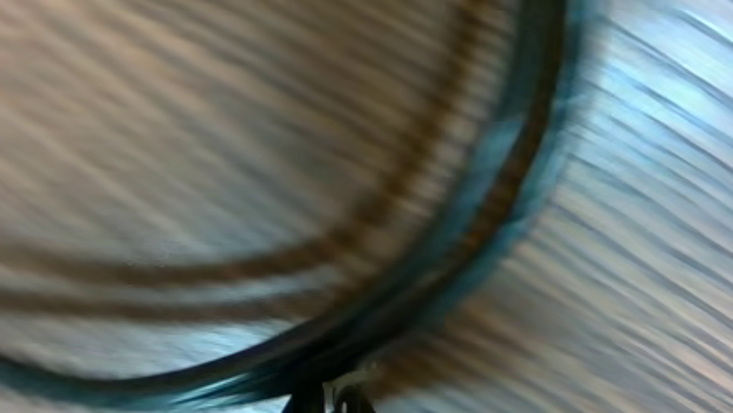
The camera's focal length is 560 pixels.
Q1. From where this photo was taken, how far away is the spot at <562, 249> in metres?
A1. 0.090 metres

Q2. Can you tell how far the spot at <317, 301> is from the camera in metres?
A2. 0.097 metres

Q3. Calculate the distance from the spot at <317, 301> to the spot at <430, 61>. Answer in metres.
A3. 0.043 metres

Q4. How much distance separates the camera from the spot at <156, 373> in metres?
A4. 0.104 metres

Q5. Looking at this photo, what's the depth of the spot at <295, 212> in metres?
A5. 0.093 metres

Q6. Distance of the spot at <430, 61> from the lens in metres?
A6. 0.085 metres

